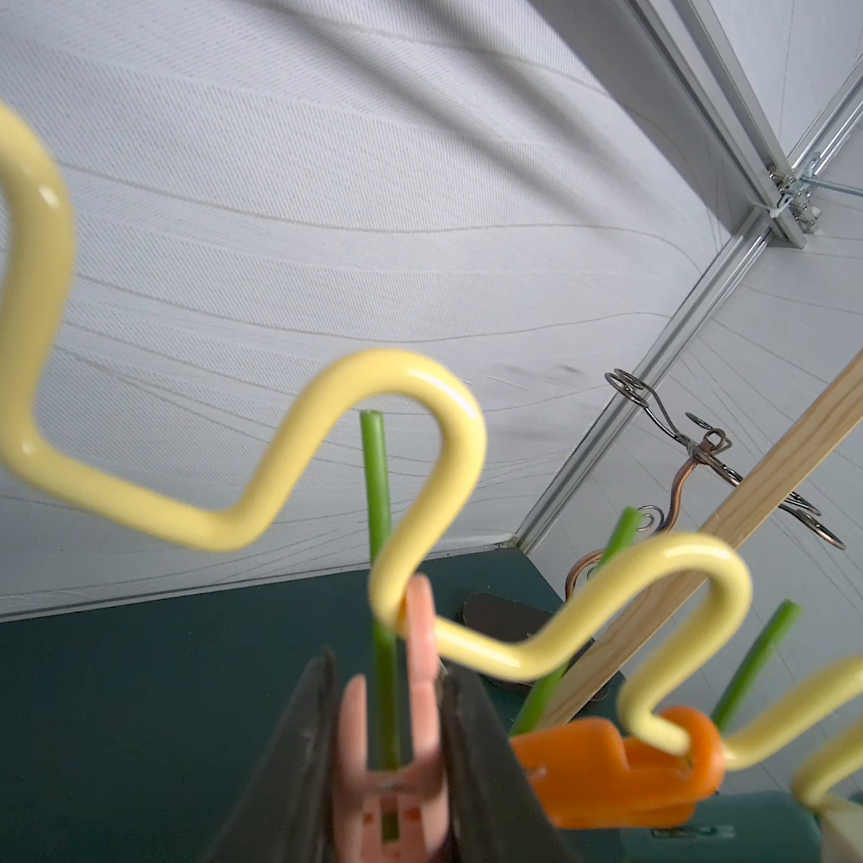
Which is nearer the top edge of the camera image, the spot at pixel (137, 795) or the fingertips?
the fingertips
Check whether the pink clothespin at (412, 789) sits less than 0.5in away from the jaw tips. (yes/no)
no
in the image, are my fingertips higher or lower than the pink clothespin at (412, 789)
higher
